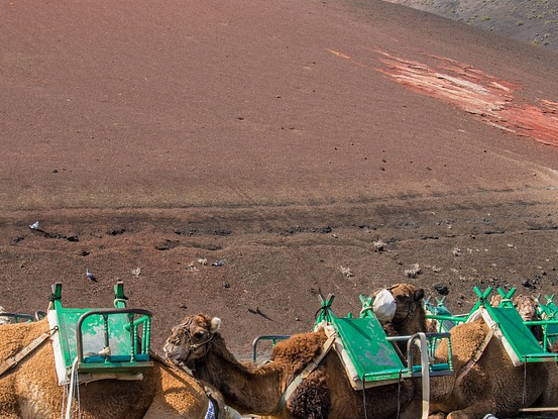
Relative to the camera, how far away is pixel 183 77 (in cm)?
3976

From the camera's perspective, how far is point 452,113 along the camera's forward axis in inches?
1659

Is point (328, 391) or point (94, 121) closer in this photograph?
point (328, 391)

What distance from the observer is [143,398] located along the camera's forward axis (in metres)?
8.81

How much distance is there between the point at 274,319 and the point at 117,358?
1602cm

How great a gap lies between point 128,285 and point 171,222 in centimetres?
332

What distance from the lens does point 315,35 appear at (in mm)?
49596

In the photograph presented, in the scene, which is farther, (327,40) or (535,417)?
(327,40)

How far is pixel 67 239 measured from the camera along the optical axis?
2575 cm

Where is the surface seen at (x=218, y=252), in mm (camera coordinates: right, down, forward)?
(-1489, 1066, 26597)

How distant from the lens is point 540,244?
30.6 m

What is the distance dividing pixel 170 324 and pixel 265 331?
2.08 meters

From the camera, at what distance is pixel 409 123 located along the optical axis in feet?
129

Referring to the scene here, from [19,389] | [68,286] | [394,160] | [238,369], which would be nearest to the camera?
[19,389]

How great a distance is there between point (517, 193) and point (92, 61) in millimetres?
15947

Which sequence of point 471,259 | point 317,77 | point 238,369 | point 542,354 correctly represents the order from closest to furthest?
point 238,369 → point 542,354 → point 471,259 → point 317,77

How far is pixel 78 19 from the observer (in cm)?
4434

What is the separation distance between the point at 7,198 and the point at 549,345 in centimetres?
1753

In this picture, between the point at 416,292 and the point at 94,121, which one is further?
the point at 94,121

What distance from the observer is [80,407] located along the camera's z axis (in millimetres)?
8303

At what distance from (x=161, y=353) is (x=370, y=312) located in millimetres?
2170

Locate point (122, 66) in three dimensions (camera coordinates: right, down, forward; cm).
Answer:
(-569, -520, 3959)

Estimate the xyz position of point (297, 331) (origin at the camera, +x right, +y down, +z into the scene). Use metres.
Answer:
(0.40, 2.74, 24.32)
